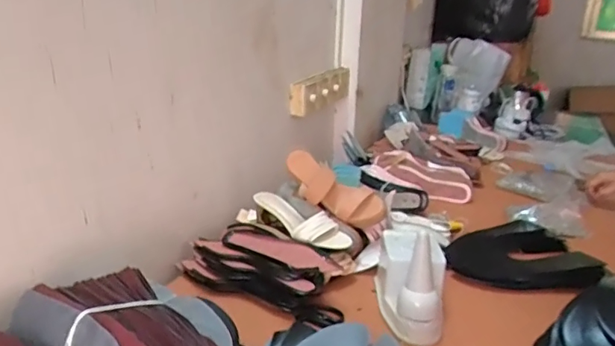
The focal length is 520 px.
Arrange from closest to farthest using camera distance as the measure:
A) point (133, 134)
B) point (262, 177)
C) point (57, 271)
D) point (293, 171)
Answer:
1. point (57, 271)
2. point (133, 134)
3. point (293, 171)
4. point (262, 177)

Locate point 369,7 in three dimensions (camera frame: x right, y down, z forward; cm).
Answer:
(20.3, -54.0, 168.3)

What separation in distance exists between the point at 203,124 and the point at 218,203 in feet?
0.59

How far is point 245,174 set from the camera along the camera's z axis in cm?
121.9

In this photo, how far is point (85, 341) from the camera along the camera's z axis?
54.8cm

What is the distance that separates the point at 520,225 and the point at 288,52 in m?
0.72

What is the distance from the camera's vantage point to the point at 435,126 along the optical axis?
6.690 ft

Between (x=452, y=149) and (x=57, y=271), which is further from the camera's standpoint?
(x=452, y=149)

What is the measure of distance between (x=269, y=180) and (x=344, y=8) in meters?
0.63

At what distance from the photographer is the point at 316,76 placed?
1.47 m

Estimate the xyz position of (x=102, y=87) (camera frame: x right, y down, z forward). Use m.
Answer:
(-0.307, -0.128, 0.772)

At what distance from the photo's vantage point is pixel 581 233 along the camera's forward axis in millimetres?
1267

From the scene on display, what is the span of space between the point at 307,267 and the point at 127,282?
1.028ft

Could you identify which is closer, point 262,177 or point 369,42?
point 262,177

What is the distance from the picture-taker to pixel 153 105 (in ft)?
2.90

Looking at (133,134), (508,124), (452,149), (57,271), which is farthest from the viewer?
(508,124)

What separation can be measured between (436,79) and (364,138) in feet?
2.42

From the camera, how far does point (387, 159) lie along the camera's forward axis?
146.9cm

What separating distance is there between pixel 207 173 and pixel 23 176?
0.42 metres

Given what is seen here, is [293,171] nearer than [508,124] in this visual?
Yes

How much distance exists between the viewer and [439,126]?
2.07m

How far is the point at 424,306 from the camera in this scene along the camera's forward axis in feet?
2.69

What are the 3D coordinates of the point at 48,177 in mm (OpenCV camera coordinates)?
(-356, 6, 708)
